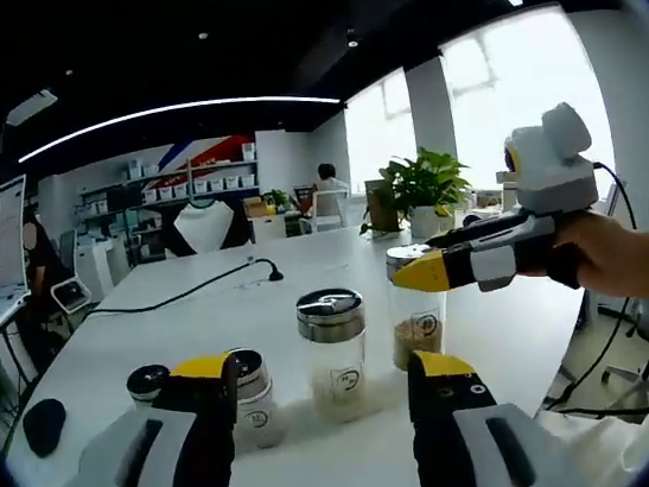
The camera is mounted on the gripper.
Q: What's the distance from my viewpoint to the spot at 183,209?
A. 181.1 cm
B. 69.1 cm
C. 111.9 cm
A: C. 111.9 cm
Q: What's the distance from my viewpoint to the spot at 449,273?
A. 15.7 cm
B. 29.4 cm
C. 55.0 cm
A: A. 15.7 cm
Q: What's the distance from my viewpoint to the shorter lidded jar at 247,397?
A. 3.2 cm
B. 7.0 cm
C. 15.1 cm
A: C. 15.1 cm
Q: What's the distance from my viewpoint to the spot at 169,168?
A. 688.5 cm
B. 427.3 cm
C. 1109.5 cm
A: B. 427.3 cm
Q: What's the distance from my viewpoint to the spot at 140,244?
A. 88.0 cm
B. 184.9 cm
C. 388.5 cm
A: C. 388.5 cm
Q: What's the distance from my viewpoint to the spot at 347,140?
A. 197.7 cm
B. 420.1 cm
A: B. 420.1 cm
